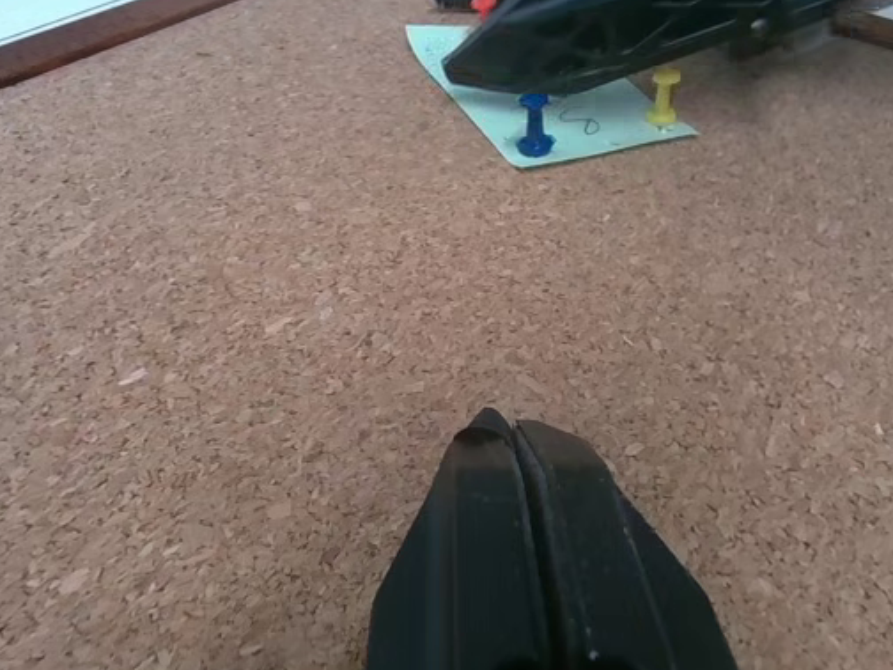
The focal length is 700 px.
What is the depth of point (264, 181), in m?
0.15
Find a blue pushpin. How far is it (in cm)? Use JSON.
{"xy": [535, 124], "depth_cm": 16.1}
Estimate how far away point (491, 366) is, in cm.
12.0
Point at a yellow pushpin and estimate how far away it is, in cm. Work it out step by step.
Pixel: (665, 98)
Edge pixels: (660, 128), (666, 68)
Size in pixels = √((666 − 660)² + (128 − 68)²) = 60 px
Physical size ≈ 1.4 cm
Distance from the camera = focal length × physical size ÷ size in pixels = 700 × 1.4 ÷ 60 = 16.3 cm
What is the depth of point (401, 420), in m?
0.11
